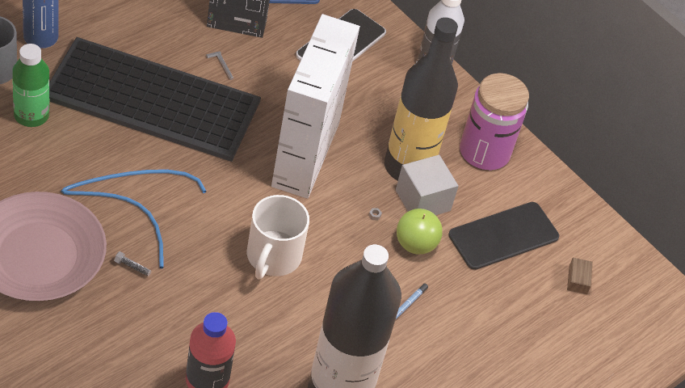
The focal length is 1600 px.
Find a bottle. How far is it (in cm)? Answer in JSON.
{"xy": [211, 353], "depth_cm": 203.7}
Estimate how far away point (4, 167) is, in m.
2.301
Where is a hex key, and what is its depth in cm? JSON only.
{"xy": [222, 62], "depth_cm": 247.9}
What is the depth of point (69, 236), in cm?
223.7
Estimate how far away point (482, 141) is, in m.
2.373
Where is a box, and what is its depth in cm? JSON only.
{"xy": [314, 105], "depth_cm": 218.9}
